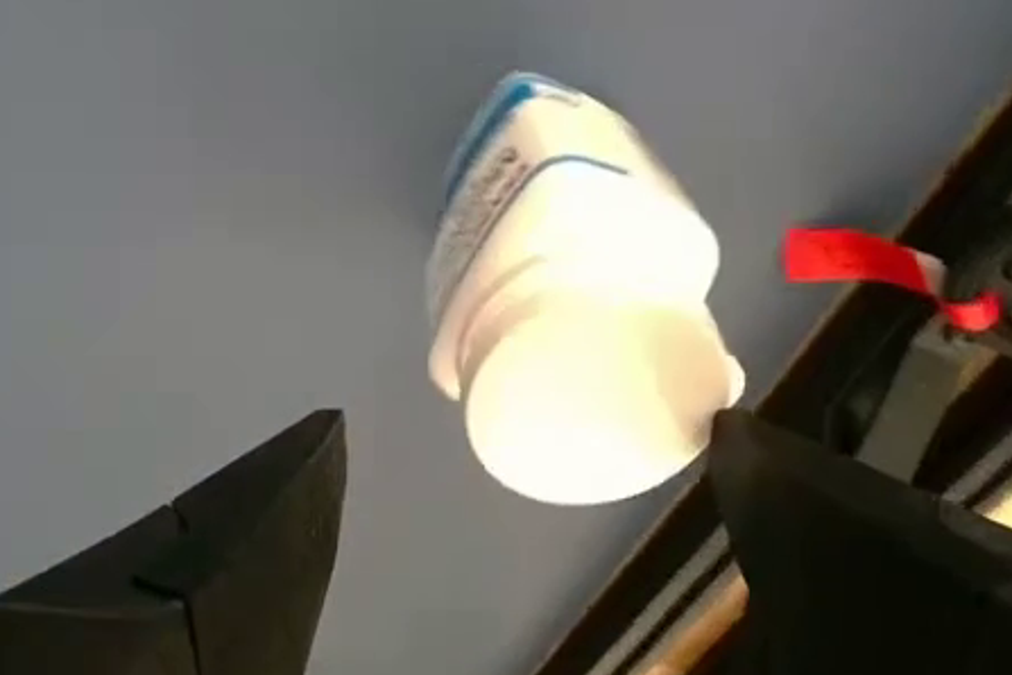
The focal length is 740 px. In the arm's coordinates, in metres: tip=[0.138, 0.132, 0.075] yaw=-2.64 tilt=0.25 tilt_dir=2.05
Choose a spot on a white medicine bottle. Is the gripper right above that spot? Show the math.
White medicine bottle: pixel (567, 352)
Going straight down, the gripper lands at: (546, 449)
Gap right in the picture ≈ 0.001 m
Gap up in the picture ≈ 0.015 m
Picture right, in the arm's axes = (cos(yaw), sin(yaw)) = (cos(-2.64), sin(-2.64)) = (-0.877, -0.481)
Picture up, in the arm's axes = (-sin(yaw), cos(yaw)) = (0.481, -0.877)
Move = gap right × picture right + gap up × picture up = 0.001 × (-0.877, -0.481) + 0.015 × (0.481, -0.877) = (0.006, -0.014) m
Goal = tip + move = (0.138, 0.132) + (0.006, -0.014) = (0.144, 0.118) m
Length of the move = √(0.006² + (-0.014)²) = 0.015 m
Lined up (within 0.02 m)? 0.015 < 0.02, so yes
